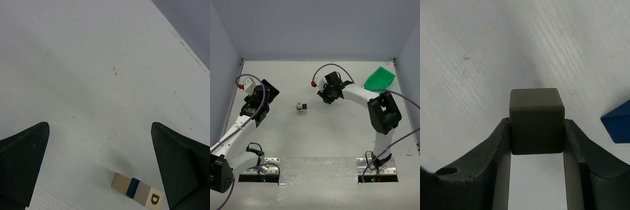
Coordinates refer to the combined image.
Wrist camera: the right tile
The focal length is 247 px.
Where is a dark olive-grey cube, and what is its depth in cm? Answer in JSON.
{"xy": [535, 112], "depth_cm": 12.9}
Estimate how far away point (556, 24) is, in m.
0.175
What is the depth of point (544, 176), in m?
0.210
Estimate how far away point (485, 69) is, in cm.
17.8
